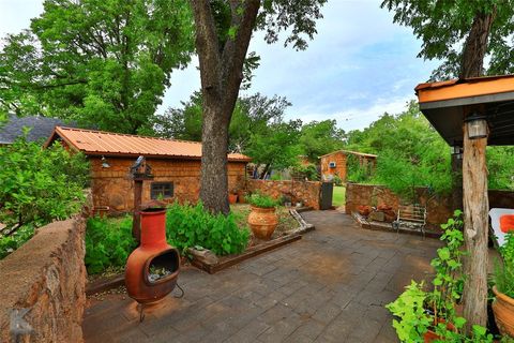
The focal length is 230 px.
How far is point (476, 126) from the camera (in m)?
2.244
